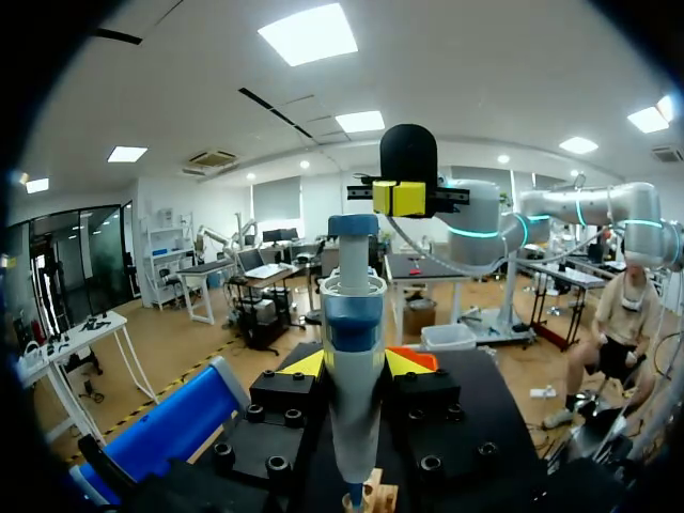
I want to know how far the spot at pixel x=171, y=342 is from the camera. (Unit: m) Estimated at 2.02 meters.
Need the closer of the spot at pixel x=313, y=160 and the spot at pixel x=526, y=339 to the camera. The nearer one is the spot at pixel x=526, y=339.
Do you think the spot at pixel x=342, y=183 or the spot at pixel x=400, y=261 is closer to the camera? The spot at pixel x=400, y=261 sits closer.
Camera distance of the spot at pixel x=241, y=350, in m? The camera is 2.05 meters from the spot at pixel x=241, y=350.
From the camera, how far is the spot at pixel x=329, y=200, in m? Somewhere near 5.39 meters.
